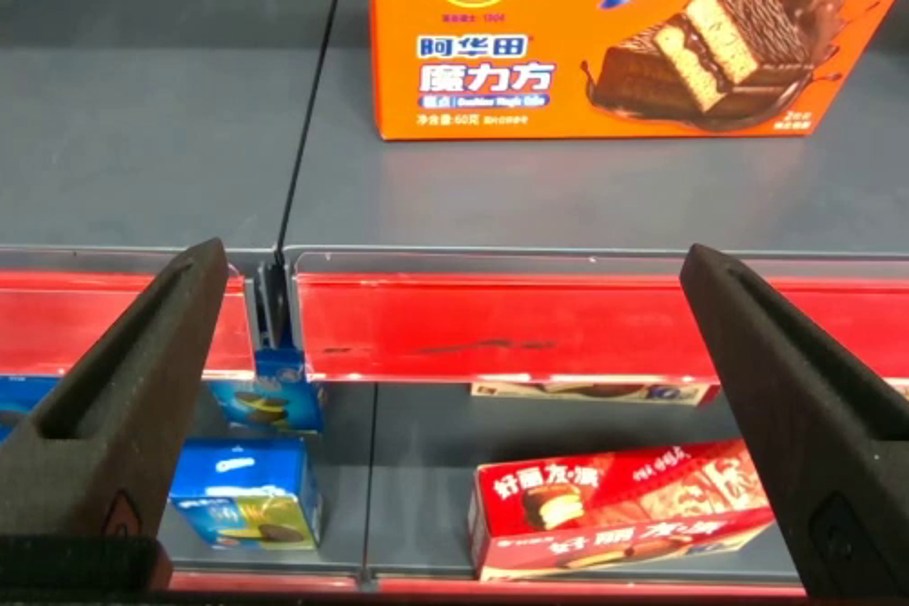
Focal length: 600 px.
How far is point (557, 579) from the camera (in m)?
0.475
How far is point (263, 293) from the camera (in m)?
0.205
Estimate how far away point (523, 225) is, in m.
0.211
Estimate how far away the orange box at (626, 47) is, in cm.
21.6
